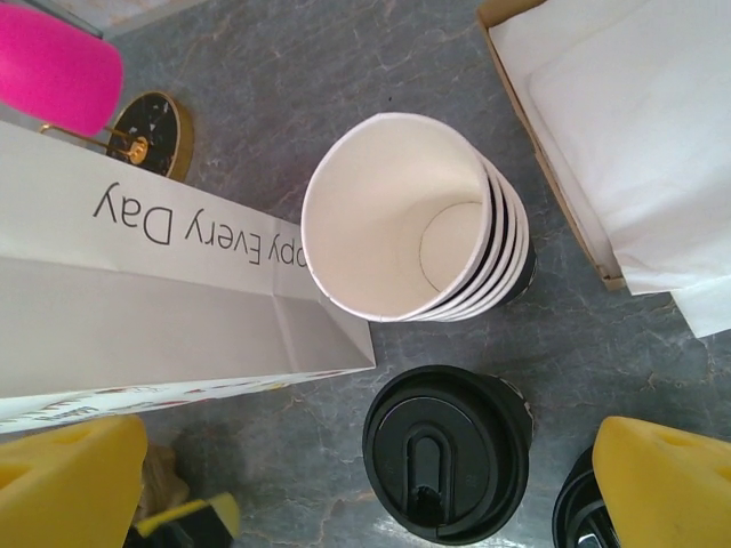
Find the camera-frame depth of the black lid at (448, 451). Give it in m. It's roughly 0.215 m from the lens.
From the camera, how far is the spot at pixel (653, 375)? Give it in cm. Its depth is about 28.1 cm.
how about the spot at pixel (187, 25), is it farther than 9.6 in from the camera Yes
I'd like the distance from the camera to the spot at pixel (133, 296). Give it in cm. About 21.2 cm from the camera.
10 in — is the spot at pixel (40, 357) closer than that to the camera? Yes
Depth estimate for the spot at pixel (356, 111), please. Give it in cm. 42.1 cm.
